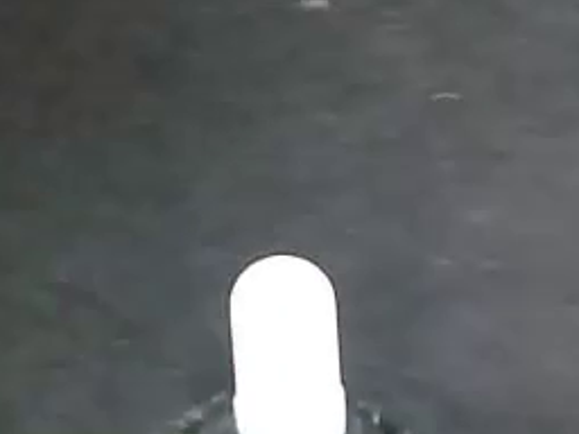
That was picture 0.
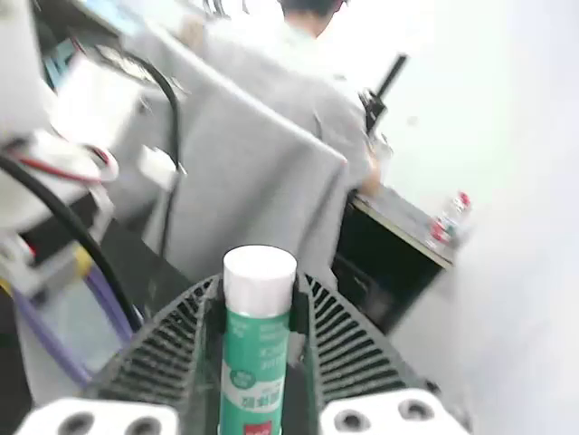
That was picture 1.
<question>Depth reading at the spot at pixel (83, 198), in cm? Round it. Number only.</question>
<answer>17</answer>
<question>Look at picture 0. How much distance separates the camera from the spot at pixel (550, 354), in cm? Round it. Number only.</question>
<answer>15</answer>
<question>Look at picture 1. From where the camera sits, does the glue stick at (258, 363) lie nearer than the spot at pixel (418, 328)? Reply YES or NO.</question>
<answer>YES.</answer>
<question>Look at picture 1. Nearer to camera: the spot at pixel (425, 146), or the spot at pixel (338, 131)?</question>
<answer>spot at pixel (338, 131)</answer>
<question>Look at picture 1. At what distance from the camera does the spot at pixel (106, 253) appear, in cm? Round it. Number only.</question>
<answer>52</answer>
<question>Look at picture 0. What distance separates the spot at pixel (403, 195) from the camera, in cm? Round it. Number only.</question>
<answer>14</answer>
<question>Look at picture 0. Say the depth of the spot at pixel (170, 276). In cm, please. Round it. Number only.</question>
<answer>14</answer>
